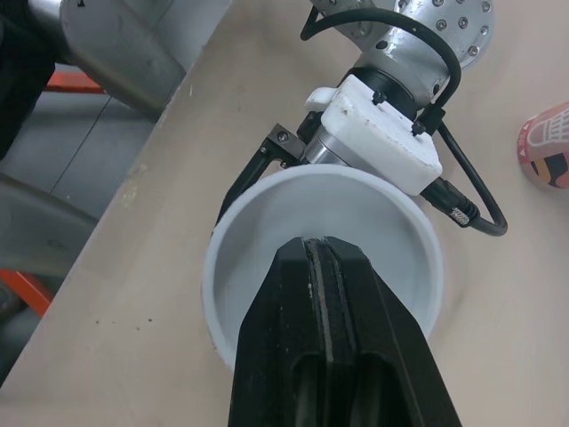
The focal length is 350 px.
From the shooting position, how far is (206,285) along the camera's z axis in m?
0.088

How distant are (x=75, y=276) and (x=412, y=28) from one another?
0.231 metres

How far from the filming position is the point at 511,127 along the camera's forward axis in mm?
298

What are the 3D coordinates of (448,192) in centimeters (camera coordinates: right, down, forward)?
(7.4, -1.0, 15.7)

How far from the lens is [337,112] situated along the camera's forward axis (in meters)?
0.128

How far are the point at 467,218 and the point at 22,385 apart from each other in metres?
0.262

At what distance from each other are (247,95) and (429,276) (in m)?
0.188

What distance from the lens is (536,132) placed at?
0.282m

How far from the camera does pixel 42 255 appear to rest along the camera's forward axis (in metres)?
0.393

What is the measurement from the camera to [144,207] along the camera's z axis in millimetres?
224

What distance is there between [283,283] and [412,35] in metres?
0.149

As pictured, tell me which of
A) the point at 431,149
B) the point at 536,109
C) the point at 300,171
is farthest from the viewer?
the point at 536,109

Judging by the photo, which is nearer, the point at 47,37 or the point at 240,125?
the point at 240,125

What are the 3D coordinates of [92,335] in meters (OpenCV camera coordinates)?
(-0.118, 0.074, 0.212)

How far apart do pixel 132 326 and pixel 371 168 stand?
17.7cm

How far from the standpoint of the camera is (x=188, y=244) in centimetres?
22.9

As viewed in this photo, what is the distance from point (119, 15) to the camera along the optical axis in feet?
1.233

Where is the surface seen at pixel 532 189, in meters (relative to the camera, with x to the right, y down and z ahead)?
(0.217, -0.022, 0.300)

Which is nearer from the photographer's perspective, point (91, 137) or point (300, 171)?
point (300, 171)

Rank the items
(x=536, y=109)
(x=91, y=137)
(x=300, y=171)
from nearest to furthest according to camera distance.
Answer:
1. (x=300, y=171)
2. (x=536, y=109)
3. (x=91, y=137)

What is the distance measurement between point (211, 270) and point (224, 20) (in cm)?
21.6

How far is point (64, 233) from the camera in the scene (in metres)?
0.413
